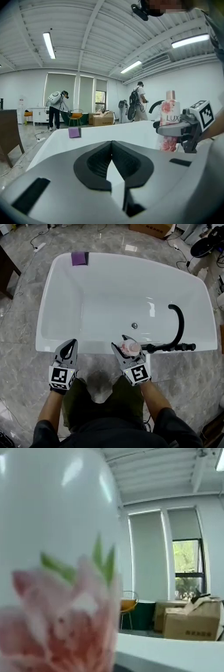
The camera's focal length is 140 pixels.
Question: Could you estimate how far the spot at pixel <133, 557> is from the camera, in centimeters?
Answer: 357 cm

Question: Out of the bottle near <46, 615> and the spot at pixel <127, 473>, which is closer in?
Answer: the bottle near <46, 615>

Question: Give me the range from the camera to the spot at pixel <124, 630>. I need it in centimeters.
Answer: 260 cm

Question: What's the camera's distance to the spot at pixel <154, 498>, in centimeters?
Answer: 335 cm

Question: how far away is the spot at pixel <166, 579> from the camera in this shot
I need it in centimeters.
Answer: 338 cm

Question: At what distance from the camera does the spot at pixel <152, 547> appear, in centimeters?
Answer: 353 cm

